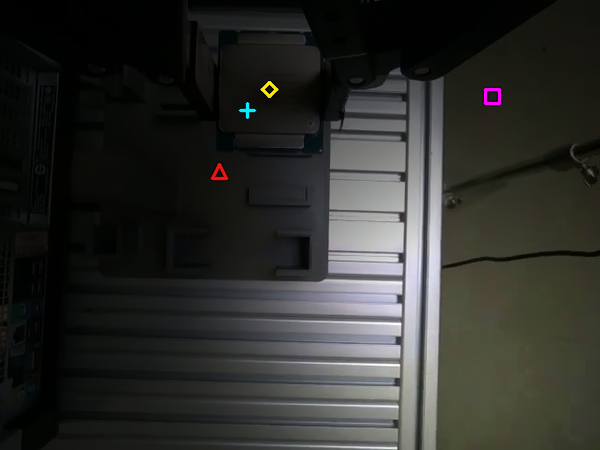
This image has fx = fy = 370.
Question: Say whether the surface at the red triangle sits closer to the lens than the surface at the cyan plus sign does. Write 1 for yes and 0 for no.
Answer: 0

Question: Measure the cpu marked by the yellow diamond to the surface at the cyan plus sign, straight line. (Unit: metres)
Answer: 0.013 m

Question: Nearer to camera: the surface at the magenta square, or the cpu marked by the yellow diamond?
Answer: The cpu marked by the yellow diamond

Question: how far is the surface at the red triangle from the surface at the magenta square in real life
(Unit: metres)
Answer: 1.176 m

